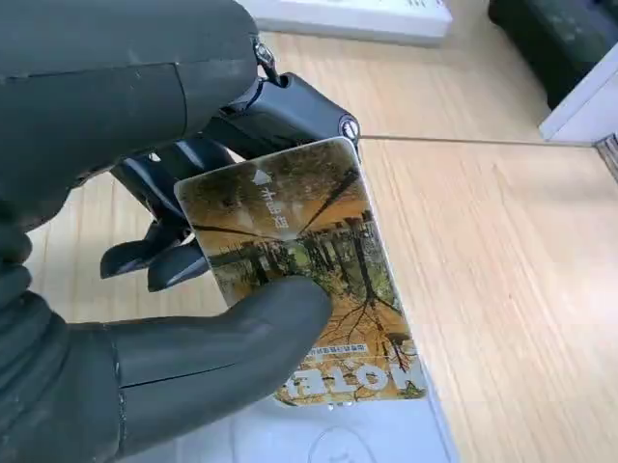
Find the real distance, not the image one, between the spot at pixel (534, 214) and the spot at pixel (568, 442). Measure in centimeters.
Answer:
15.3 centimeters
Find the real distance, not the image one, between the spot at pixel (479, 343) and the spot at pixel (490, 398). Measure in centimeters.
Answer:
2.9 centimeters
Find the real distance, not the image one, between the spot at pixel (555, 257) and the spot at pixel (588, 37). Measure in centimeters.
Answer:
23.7 centimeters
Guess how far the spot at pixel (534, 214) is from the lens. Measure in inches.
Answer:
11.6 inches
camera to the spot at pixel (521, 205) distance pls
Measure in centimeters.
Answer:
29.6 centimeters
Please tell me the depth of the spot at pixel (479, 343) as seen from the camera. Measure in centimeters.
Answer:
22.7 centimeters
